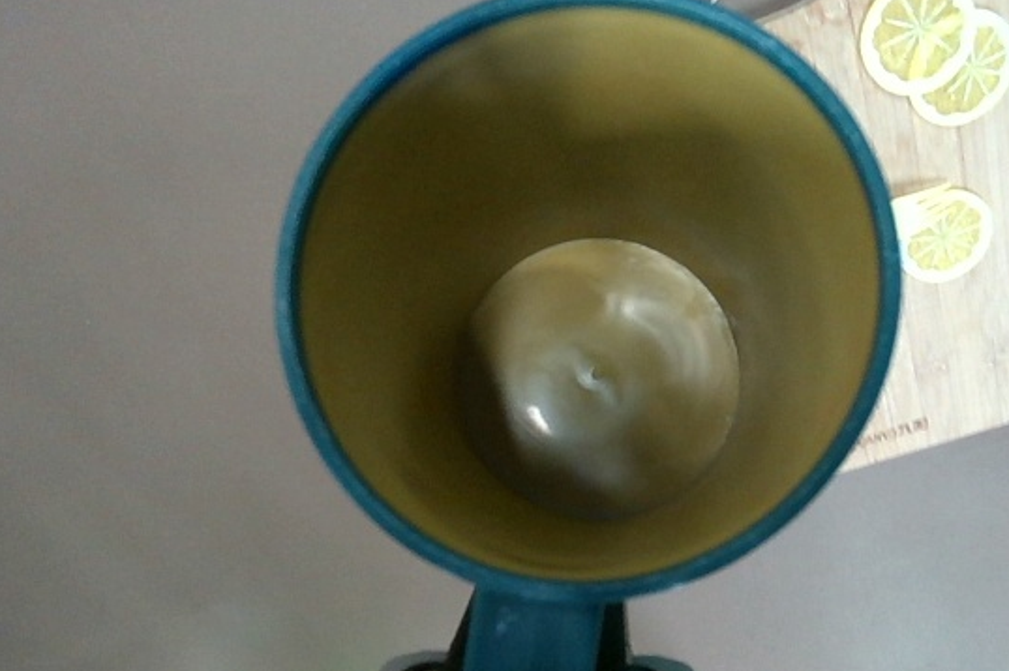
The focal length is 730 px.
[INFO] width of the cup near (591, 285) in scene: 8.4 centimeters
